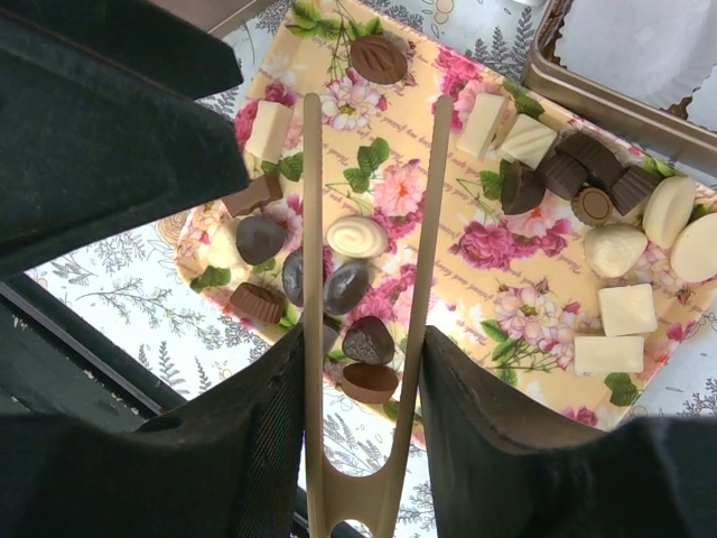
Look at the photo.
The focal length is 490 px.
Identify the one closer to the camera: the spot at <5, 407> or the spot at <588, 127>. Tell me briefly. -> Going with the spot at <588, 127>.
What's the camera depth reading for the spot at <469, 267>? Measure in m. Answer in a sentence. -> That's 0.296 metres.
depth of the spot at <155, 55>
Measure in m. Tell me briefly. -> Approximately 0.151 metres.
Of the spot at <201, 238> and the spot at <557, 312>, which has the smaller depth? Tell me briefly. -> The spot at <557, 312>.
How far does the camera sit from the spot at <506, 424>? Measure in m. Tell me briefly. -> Depth: 0.072 metres.
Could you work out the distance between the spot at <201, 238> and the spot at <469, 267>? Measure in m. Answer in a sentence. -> I'd say 0.186 metres.
